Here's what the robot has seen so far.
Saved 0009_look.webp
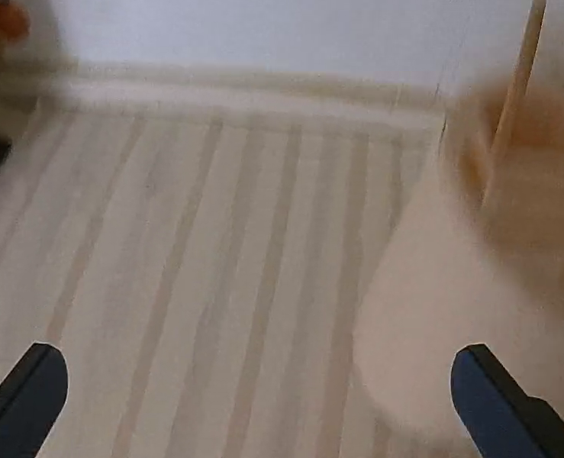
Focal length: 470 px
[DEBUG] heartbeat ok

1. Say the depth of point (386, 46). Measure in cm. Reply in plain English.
That's 38.7 cm.
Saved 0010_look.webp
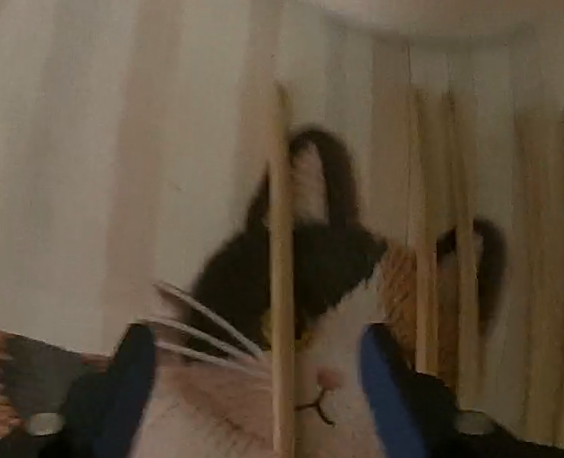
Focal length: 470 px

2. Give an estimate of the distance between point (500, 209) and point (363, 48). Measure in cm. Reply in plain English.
It comes to 7.6 cm.
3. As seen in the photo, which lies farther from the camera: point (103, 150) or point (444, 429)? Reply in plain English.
Point (103, 150), by depth.
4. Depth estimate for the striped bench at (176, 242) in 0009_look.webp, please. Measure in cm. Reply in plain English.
38.3 cm.
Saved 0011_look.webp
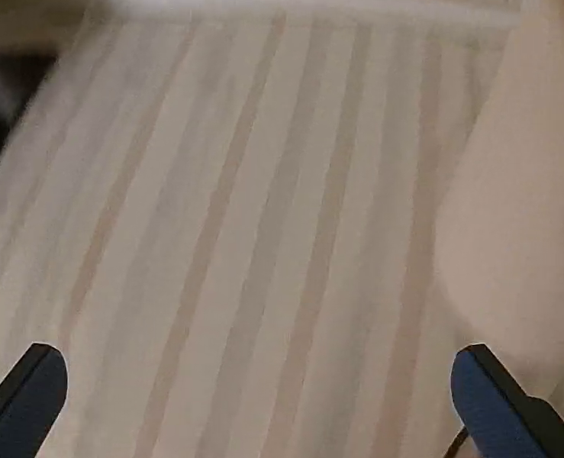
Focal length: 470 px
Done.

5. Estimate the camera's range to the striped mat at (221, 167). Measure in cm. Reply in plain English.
It's roughly 34.4 cm from the lens.
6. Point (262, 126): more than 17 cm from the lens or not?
Yes
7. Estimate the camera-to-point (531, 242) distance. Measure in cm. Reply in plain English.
It's about 17.2 cm away.
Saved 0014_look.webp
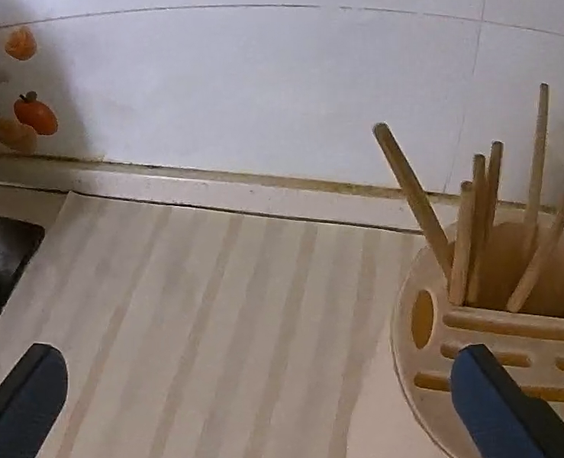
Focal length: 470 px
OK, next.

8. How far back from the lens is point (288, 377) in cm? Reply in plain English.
Close to 38.4 cm.
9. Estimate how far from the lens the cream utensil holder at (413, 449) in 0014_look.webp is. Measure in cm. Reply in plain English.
About 18.1 cm from the camera.
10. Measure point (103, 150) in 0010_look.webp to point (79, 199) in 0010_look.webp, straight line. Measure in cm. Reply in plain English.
Somewhere around 1.8 cm.
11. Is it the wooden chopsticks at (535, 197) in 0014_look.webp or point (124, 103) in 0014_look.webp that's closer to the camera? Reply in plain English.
The nearer one is the wooden chopsticks at (535, 197) in 0014_look.webp.
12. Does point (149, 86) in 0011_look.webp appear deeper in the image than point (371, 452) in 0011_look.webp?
Yes
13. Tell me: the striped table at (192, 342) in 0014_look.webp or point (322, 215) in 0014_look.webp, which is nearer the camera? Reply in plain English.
The striped table at (192, 342) in 0014_look.webp, I think.
